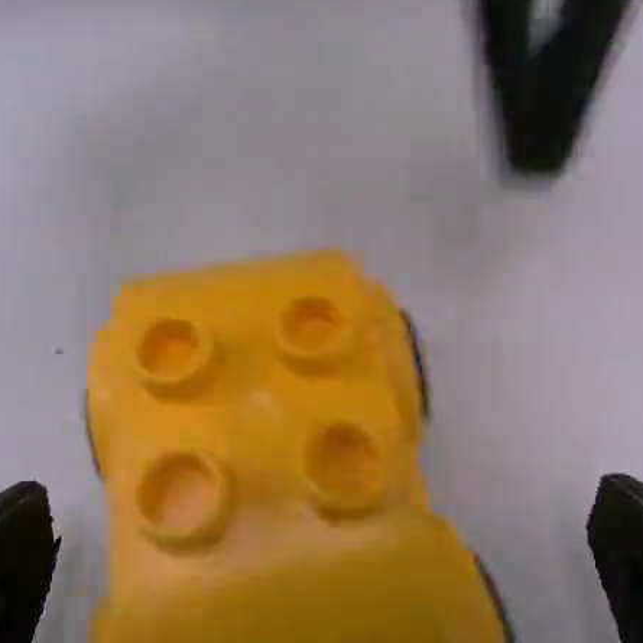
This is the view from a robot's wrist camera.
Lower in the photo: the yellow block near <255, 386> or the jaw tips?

The jaw tips.

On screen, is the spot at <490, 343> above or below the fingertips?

Above.

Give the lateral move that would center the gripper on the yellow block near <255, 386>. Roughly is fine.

1 cm left.

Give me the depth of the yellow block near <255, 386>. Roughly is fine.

7 cm.

